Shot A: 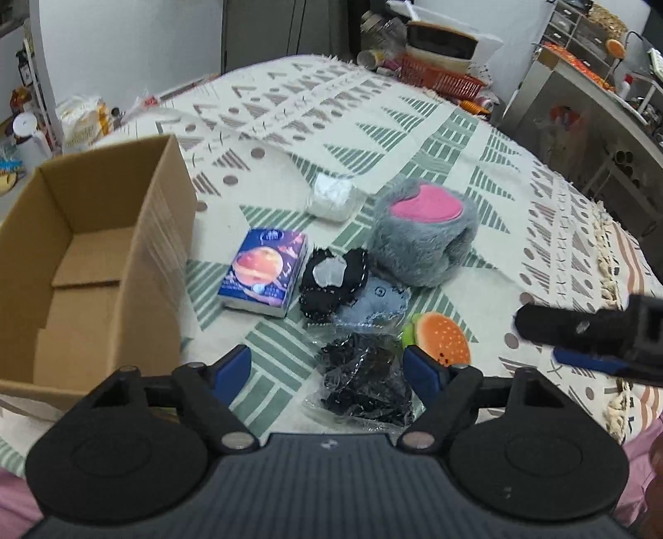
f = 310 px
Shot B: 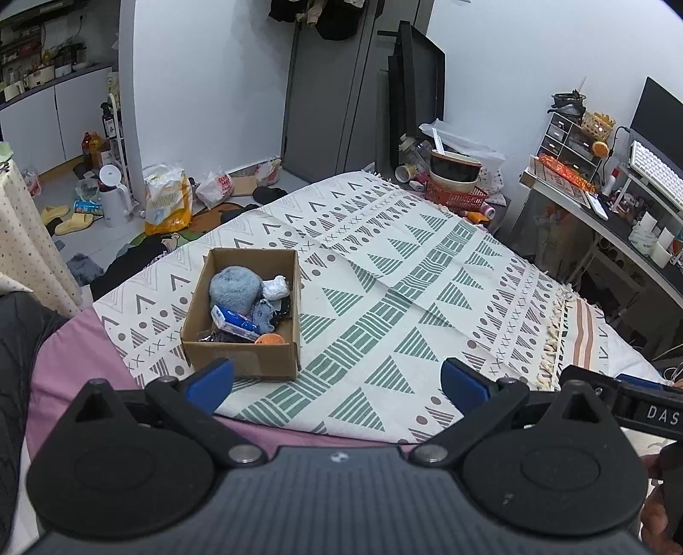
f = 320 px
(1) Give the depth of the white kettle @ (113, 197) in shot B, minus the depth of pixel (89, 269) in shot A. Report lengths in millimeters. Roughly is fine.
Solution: 947 mm.
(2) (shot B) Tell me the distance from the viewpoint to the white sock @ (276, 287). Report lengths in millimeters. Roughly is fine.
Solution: 490 mm.
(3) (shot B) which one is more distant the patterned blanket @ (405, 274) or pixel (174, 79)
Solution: Pixel (174, 79).
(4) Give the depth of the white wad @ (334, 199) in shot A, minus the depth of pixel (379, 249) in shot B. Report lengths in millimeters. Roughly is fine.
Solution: -431 mm.
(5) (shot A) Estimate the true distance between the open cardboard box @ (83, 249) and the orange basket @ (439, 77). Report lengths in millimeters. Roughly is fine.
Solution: 658 mm.
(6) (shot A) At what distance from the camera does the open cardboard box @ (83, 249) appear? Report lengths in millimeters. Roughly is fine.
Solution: 227 mm.
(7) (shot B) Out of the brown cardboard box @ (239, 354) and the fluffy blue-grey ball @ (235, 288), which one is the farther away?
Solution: The fluffy blue-grey ball.
